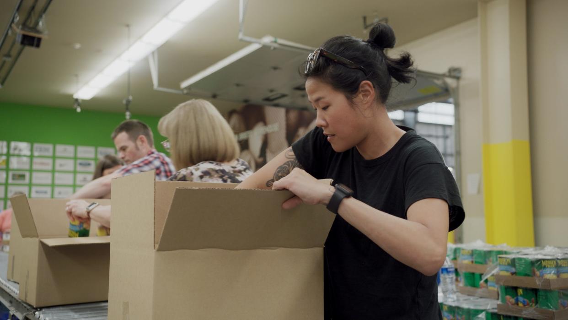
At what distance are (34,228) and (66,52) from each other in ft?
17.1

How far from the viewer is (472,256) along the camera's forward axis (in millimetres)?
2502

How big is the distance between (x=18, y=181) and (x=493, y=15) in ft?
28.8

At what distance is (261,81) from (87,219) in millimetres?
3857

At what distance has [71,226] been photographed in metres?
1.80

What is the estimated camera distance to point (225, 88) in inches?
222

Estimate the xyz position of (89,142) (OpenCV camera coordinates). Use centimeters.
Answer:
(-404, -36, 995)

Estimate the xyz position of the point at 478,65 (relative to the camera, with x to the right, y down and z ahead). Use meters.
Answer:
(1.98, -0.96, 4.89)

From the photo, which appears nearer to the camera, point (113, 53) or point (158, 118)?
point (113, 53)

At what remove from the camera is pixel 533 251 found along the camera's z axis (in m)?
2.31

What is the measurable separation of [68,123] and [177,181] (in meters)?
9.59

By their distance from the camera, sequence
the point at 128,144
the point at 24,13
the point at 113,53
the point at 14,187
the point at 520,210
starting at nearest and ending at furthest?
1. the point at 128,144
2. the point at 520,210
3. the point at 24,13
4. the point at 113,53
5. the point at 14,187

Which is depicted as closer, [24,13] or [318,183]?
[318,183]

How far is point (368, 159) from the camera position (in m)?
1.25

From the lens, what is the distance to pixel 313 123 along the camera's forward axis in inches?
258

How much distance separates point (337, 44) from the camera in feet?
4.06

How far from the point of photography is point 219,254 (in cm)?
101

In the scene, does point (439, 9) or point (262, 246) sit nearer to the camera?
point (262, 246)

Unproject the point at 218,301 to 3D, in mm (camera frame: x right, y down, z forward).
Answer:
(-136, 292, 993)

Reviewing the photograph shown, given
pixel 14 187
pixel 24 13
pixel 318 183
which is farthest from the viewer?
pixel 14 187

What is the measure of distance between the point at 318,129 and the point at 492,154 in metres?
3.69

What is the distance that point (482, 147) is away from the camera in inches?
179

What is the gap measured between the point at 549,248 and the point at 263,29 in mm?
3947
